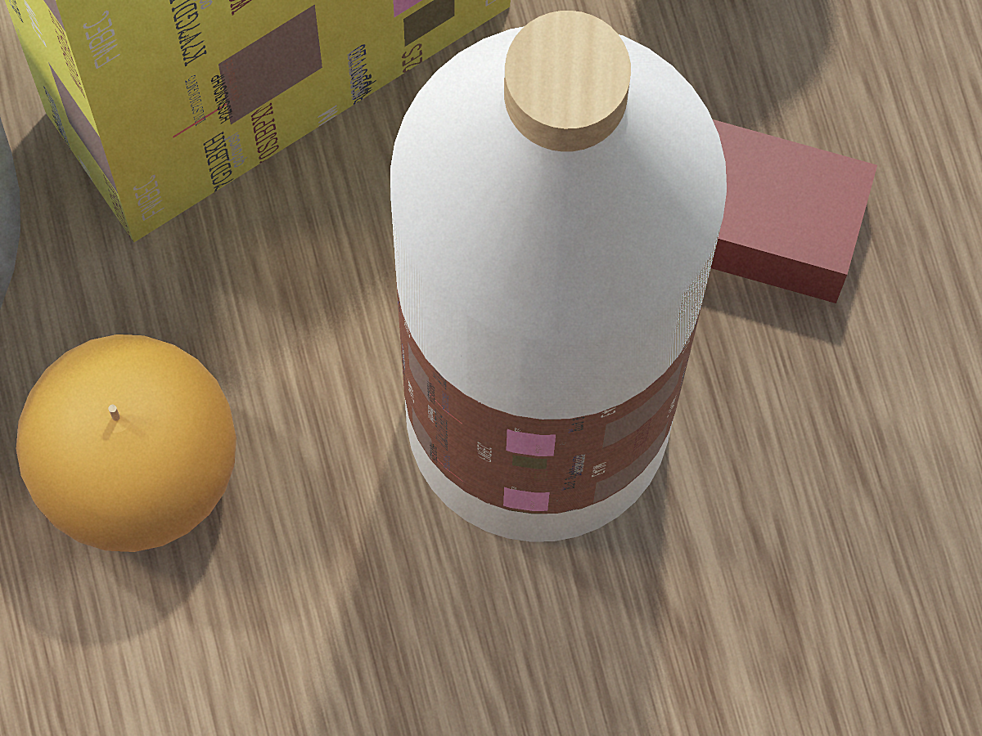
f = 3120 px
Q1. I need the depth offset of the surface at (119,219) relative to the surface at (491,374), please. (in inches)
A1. The surface at (119,219) sits 8.1 in further back.

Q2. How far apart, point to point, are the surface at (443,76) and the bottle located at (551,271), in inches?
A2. Straight line: 2.6 in.

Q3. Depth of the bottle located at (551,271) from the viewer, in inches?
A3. I'd say 30.9 in.

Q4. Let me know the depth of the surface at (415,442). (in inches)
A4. Depth: 39.7 in.

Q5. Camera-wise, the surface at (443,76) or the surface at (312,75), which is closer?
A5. The surface at (443,76) is nearer the lens.

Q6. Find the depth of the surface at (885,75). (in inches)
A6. Approximately 42.2 in.

